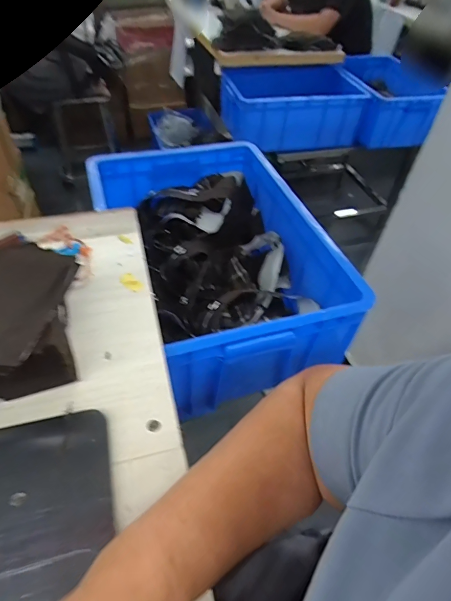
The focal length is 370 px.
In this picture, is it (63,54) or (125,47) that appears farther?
(125,47)

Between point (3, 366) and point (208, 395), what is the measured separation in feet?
1.123

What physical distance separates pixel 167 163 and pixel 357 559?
0.762 m

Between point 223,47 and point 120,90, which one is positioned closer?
point 223,47

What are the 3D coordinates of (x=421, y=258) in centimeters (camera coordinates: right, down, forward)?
(52.0, -11.1, 99.3)

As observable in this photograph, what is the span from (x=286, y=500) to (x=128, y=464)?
0.154 m

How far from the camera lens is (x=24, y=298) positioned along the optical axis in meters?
0.360

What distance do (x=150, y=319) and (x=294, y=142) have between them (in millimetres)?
1230

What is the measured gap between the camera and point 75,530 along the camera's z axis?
303 mm

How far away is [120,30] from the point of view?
1832 mm

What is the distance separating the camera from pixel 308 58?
1506mm

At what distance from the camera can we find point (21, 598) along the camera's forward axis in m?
0.272

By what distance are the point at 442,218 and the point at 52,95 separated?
1.611 m

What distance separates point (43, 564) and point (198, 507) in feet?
0.493

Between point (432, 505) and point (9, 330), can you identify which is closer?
point (432, 505)

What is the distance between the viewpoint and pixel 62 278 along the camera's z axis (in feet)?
1.248

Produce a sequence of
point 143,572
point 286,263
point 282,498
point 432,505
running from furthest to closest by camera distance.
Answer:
point 286,263 > point 282,498 > point 143,572 > point 432,505

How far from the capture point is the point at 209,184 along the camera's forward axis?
849 millimetres

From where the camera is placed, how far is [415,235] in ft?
3.114

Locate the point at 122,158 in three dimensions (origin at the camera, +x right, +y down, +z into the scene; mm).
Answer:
(-210, -292, 765)

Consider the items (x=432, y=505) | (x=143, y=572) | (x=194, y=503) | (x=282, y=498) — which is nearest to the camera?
(x=432, y=505)

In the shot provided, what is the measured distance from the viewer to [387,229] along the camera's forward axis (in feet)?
3.390

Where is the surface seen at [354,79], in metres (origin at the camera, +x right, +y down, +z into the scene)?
(0.524, -0.896, 1.517)
